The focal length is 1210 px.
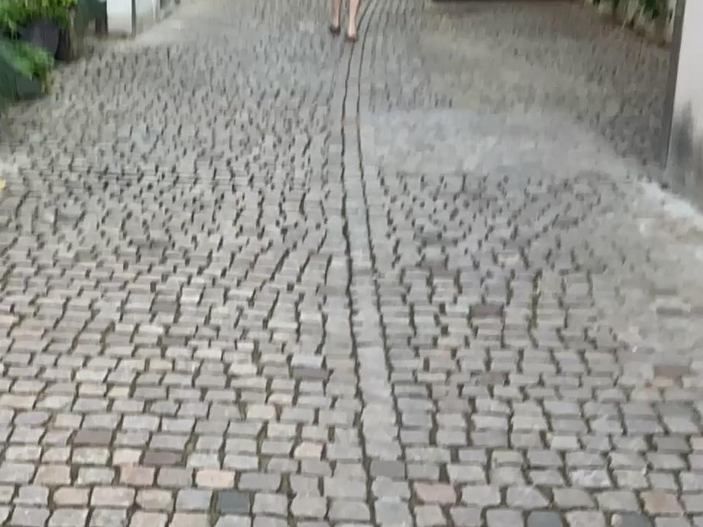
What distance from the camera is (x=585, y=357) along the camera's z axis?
3793 mm

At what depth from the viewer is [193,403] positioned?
11.0 feet

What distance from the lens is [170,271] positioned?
174 inches

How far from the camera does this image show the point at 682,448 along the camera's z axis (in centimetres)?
321

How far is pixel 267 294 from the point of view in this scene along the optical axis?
14.0ft

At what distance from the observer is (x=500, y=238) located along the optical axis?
4.97m

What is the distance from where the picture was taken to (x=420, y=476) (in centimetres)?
303

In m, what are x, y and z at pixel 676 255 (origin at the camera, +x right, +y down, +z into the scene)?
(1.24, -0.04, 4.79)

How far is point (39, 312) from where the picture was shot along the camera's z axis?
3960 millimetres

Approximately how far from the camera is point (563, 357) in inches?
149
